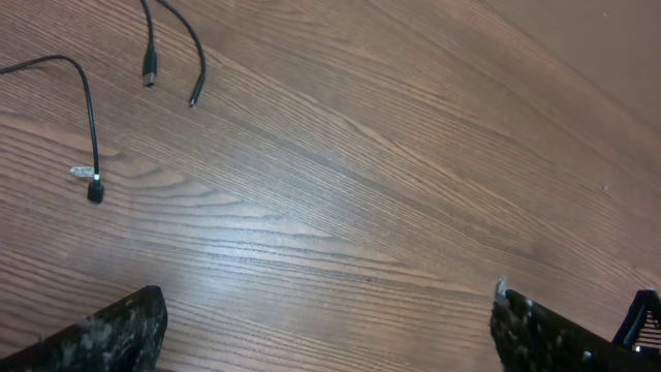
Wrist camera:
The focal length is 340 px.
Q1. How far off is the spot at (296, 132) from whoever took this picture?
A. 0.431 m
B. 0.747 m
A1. A

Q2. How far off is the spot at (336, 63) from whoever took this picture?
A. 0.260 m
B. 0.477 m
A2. B

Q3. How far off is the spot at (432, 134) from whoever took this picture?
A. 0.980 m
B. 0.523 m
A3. B

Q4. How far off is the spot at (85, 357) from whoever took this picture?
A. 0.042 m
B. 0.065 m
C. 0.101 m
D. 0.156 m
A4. B

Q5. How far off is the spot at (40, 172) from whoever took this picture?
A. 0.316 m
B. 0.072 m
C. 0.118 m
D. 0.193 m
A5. A

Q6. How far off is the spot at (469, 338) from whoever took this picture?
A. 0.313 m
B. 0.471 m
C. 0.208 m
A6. B

